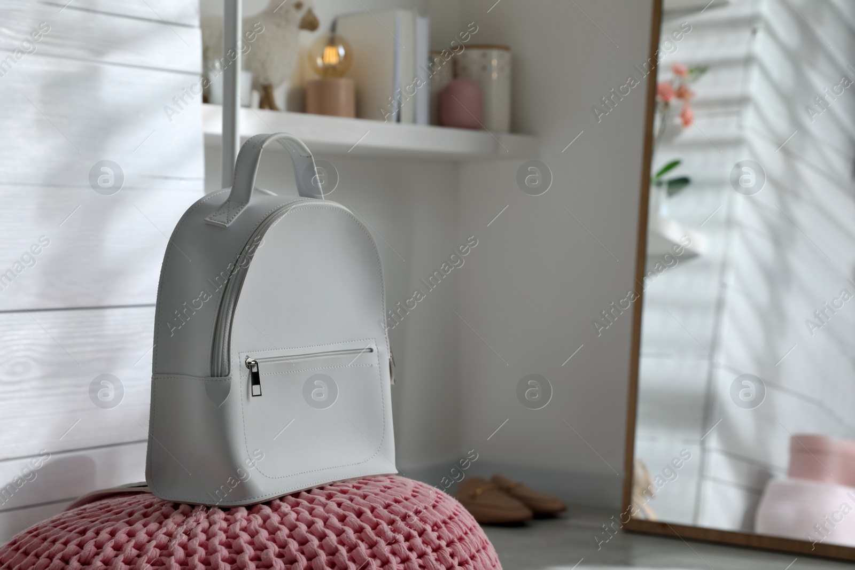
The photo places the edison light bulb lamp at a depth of 2.1 metres.
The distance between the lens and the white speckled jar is 2.4 metres.
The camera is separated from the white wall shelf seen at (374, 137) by 2.1 metres.
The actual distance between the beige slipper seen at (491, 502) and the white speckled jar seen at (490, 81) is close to 0.8 metres.
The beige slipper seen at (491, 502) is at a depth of 2.2 metres.
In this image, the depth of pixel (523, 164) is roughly 2.4 metres.
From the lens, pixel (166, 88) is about 1.8 metres away.
